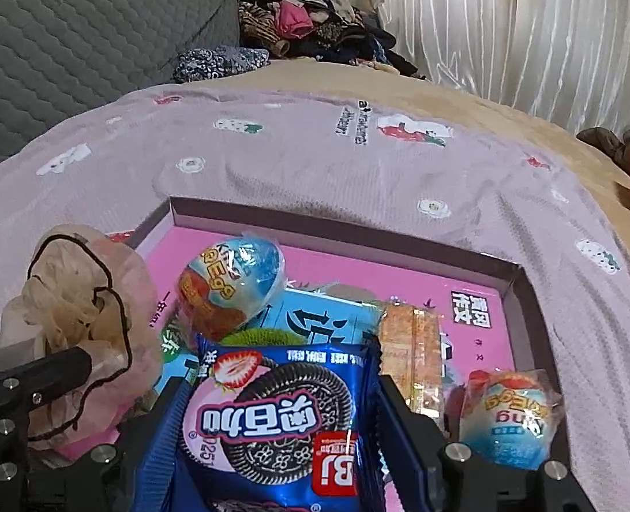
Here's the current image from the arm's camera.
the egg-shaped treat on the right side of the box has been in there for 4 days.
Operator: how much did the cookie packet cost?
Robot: i can't tell its price from the photo.
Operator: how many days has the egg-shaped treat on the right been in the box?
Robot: it's been in there for 4 days.
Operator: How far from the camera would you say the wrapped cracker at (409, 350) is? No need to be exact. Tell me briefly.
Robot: 0.19 metres or so.
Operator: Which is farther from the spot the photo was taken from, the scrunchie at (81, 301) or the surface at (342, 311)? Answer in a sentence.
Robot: The surface at (342, 311) sits farther back.
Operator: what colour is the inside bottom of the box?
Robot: it's mostly pink.
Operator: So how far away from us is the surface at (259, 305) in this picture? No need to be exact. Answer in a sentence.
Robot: The depth is 0.20 metres.
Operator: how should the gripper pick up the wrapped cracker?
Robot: grip it lightly by its sides so it doesn't crumble inside the wrapper.
